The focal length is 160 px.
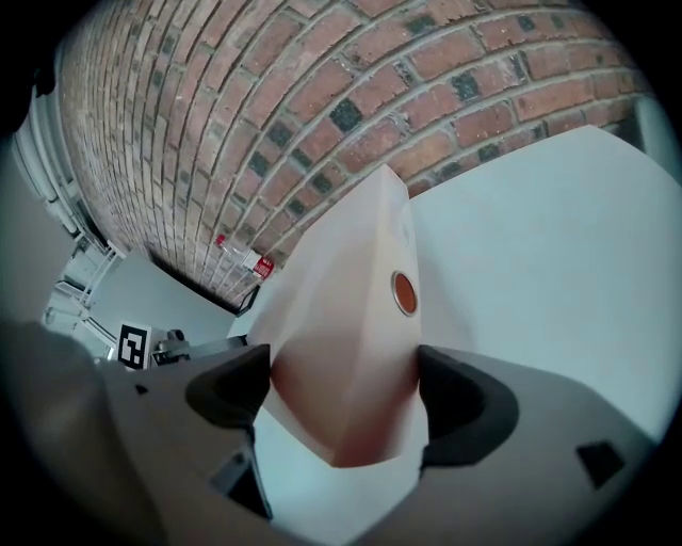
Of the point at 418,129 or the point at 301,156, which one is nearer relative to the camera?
the point at 418,129

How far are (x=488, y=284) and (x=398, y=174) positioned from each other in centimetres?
22.0

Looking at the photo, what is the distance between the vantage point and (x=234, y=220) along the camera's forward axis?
39.2cm

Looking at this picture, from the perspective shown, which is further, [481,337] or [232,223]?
[232,223]

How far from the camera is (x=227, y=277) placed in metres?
0.693

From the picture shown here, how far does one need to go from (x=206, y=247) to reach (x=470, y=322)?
784mm

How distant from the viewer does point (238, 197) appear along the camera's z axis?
33.3 centimetres

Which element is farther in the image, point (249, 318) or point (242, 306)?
point (242, 306)

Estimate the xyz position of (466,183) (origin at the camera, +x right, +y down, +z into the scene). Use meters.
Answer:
(0.193, -0.133, 0.192)

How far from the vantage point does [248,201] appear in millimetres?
338

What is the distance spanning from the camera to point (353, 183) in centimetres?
27.6

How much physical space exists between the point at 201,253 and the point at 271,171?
0.553 metres

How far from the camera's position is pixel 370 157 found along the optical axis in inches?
9.16

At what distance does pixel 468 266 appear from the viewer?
0.159 meters

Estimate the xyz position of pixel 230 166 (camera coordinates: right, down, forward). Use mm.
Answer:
(-235, -222, 270)

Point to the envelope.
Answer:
[341, 309]

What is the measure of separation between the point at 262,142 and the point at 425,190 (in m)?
0.310

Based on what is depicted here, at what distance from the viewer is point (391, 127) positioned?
0.189 metres
